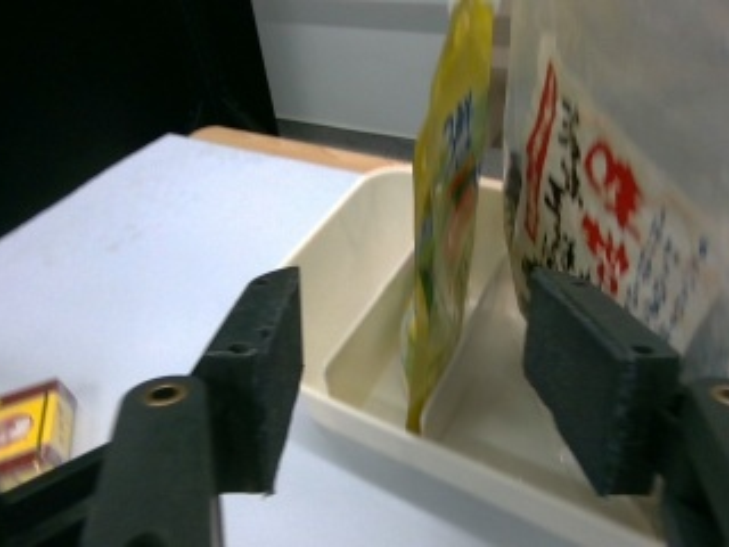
Out of the surface at <258, 251> and the surface at <213, 76>, which one is the farther away? Answer: the surface at <213, 76>
So how far away from us is the surface at <37, 112> in this picture? Round it. Answer: 1.29 m
Measure how far the surface at <459, 479> and the surface at <269, 124> are from each other. Round it. Answer: 1.47 m
Is the surface at <459, 479> less than 0.3 m out from the lens? Return a boolean. Answer: true
